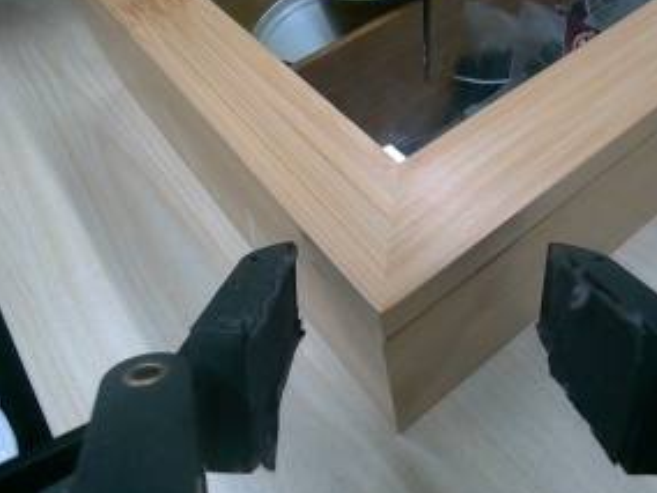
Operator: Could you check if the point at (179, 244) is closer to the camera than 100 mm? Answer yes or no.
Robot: No
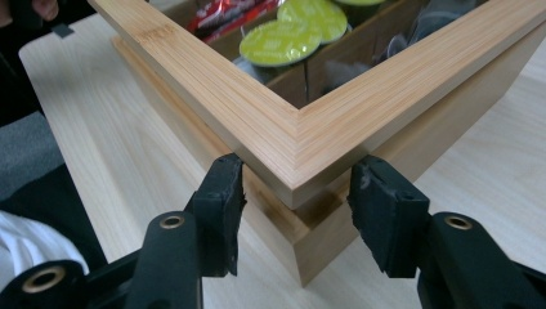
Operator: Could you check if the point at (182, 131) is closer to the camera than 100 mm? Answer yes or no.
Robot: No
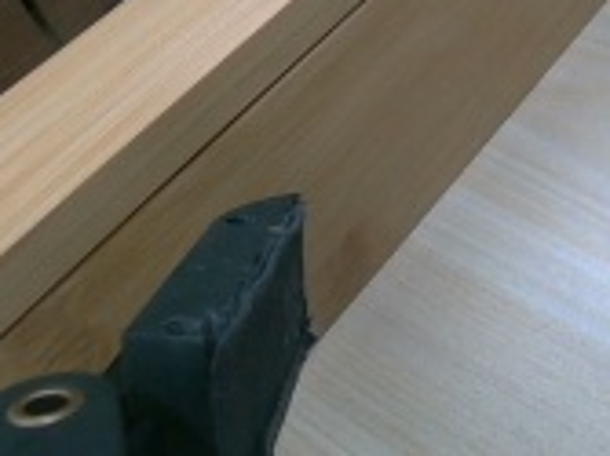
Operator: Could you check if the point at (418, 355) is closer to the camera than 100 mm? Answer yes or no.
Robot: No
